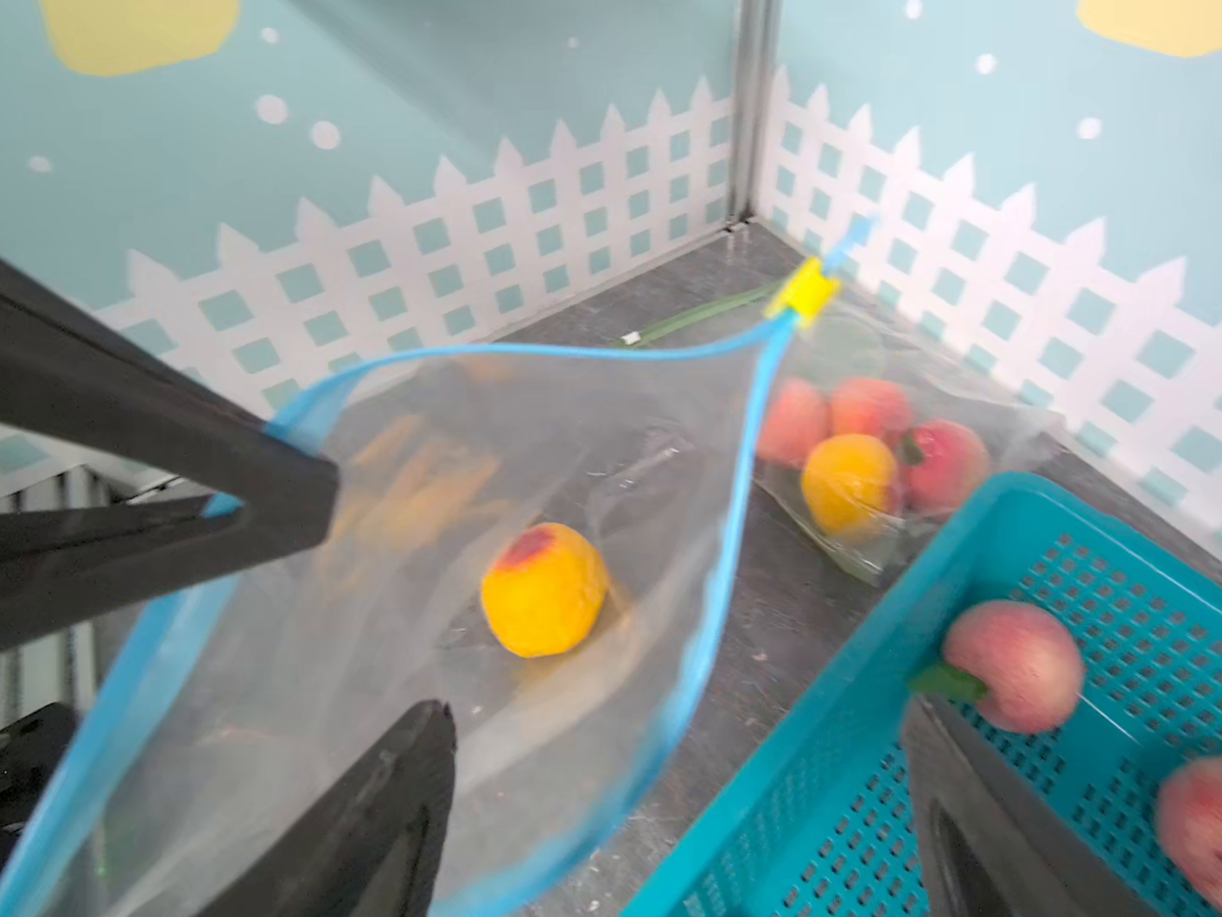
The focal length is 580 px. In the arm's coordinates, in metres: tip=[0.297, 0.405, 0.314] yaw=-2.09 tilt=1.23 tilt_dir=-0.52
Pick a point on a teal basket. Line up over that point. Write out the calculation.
Teal basket: pixel (793, 873)
Going straight down, the gripper lands at: (673, 912)
Offset right in the picture ≈ 0.067 m
Offset up in the picture ≈ 0.027 m
Picture right, in the arm's axes = (cos(yaw), sin(yaw)) = (cos(-2.09), sin(-2.09)) = (-0.496, -0.868)
Picture up, in the arm's axes = (-sin(yaw), cos(yaw)) = (0.868, -0.496)
Move = offset right × picture right + offset up × picture up = 0.067 × (-0.496, -0.868) + 0.027 × (0.868, -0.496) = (-0.010, -0.072) m
Target = tip + move = (0.297, 0.405) + (-0.010, -0.072) = (0.287, 0.333) m
Distance to move = √((-0.010)² + (-0.072)²) = 0.073 m
Lined up to begin with (within 0.02 m)? 0.073 ≥ 0.02, so no
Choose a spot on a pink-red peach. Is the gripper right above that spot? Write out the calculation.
Pink-red peach: pixel (1007, 642)
Going straight down, the gripper lands at: (673, 912)
Offset right in the picture ≈ 0.196 m
Offset up in the picture ≈ 0.122 m
Picture right, in the arm's axes = (cos(yaw), sin(yaw)) = (cos(-2.09), sin(-2.09)) = (-0.496, -0.868)
Picture up, in the arm's axes = (-sin(yaw), cos(yaw)) = (0.868, -0.496)
Move = offset right × picture right + offset up × picture up = 0.196 × (-0.496, -0.868) + 0.122 × (0.868, -0.496) = (0.009, -0.231) m
Target = tip + move = (0.297, 0.405) + (0.009, -0.231) = (0.306, 0.174) m
Distance to move = √(0.009² + (-0.231)²) = 0.231 m
Lined up (within 0.02 m)? 0.231 ≥ 0.02, so no
